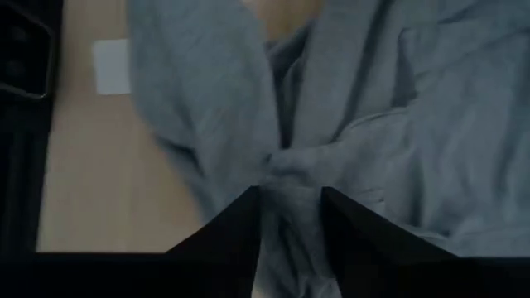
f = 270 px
How much do the fingers need to go left or right to get in line with the grey cloth at 424,58, in inches? Answer in JSON. Use signs: + is right. Answer: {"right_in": 4.5}
How much do the fingers need to go left or right to get in line with the white tag at 109,50, in inches? Answer in JSON. Use signs: + is right. Answer: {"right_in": -4.5}
Is the white tag at 109,50 beyond where the jaws end up after a 6 inches advance along their pointing direction? Answer in JSON. Answer: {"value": false}
Report the grey cloth at 424,58's offset above or below the gripper's aim line in the gripper frame. Use inches. Answer in JSON. Count down as positive. Answer: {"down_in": -2.0}
How far does the arm still need to advance before the fingertips are even with the grey cloth at 424,58, in inches? Answer in JSON. Answer: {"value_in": 5.0}
